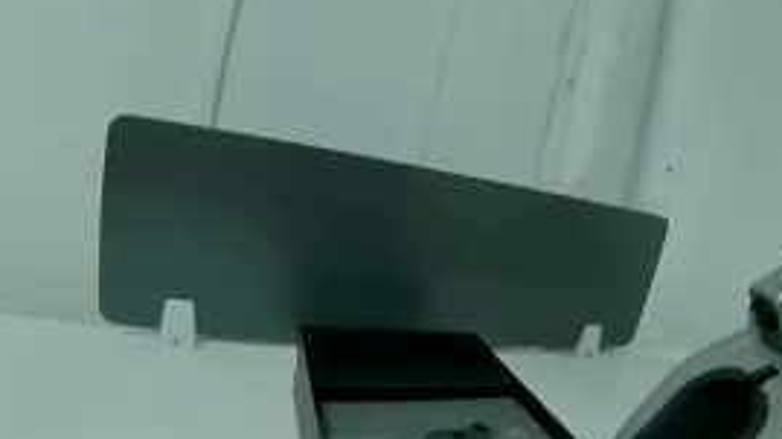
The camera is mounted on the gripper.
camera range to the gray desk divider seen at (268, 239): 472 millimeters.
